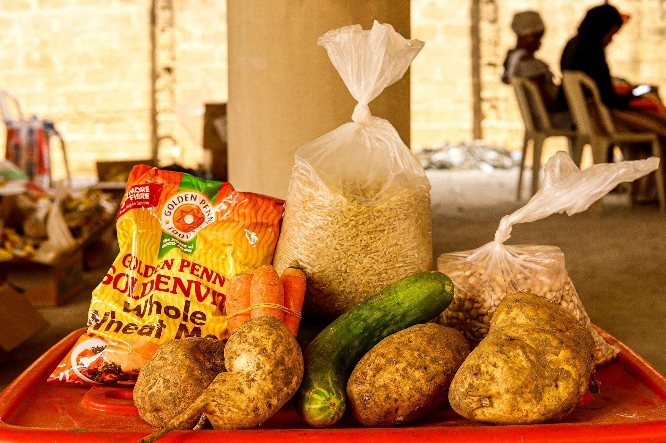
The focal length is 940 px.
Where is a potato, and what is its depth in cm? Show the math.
Pixel: (248, 379)
Endpoints: (141, 442), (292, 336)
Size in the image = √((292 - 141)² + (442 - 336)²) = 184 px
Real size ≈ 16.2 cm
Depth = focal length × real size / size in the image = 940 × 16.2 / 184 = 82.8 cm
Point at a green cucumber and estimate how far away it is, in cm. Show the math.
Pixel: (362, 338)
Endpoints: (296, 406), (440, 272)
Size in the image = √((440 - 296)² + (406 - 272)²) = 197 px
Real size ≈ 19.5 cm
Depth = focal length × real size / size in the image = 940 × 19.5 / 197 = 93.0 cm
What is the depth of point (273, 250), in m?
1.095
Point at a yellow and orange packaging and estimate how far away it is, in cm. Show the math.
Pixel: (168, 270)
Endpoints: (76, 382), (234, 191)
Size in the image = √((234 - 76)² + (382 - 191)²) = 248 px
Real size ≈ 27.3 cm
Depth = focal length × real size / size in the image = 940 × 27.3 / 248 = 103.5 cm
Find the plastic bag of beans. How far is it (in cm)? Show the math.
Pixel: (531, 259)
Endpoints: (459, 329), (651, 157)
Size in the image = √((651 - 459)² + (329 - 157)²) = 258 px
Real size ≈ 27.2 cm
Depth = focal length × real size / size in the image = 940 × 27.2 / 258 = 99.1 cm
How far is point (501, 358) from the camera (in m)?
0.816
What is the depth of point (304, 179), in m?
1.048
